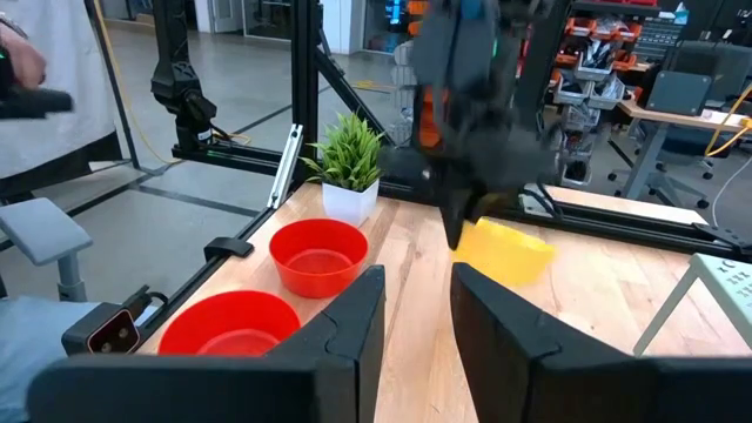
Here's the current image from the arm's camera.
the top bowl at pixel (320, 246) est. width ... 4 in.
